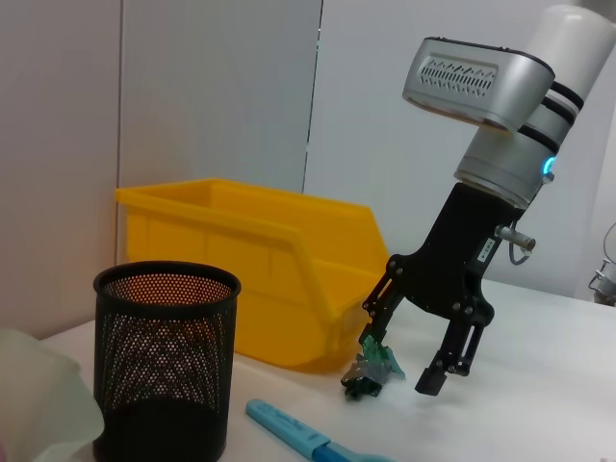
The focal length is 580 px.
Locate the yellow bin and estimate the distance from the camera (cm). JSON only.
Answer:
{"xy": [269, 279], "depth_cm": 45.4}

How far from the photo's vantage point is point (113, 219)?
544 mm

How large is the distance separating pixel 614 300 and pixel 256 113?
1564mm

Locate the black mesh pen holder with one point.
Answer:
[166, 362]

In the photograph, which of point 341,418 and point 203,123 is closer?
point 341,418

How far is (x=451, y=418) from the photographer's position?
42.9cm

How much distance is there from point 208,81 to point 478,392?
16.26 inches

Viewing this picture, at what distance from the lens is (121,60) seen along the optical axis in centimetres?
51.8

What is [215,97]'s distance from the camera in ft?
2.134

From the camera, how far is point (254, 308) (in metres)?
0.470

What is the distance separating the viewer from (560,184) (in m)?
0.763

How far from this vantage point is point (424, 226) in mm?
844

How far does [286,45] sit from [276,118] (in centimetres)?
9.5

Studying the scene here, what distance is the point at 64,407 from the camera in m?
0.312

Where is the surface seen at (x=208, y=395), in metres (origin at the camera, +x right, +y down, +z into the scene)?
(-0.053, 0.092, 0.335)

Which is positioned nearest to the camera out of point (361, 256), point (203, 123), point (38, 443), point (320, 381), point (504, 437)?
point (38, 443)

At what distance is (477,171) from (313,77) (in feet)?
1.707

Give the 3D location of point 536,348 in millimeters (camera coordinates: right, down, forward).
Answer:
(227, 112, 572)

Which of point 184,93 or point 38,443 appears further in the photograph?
point 184,93
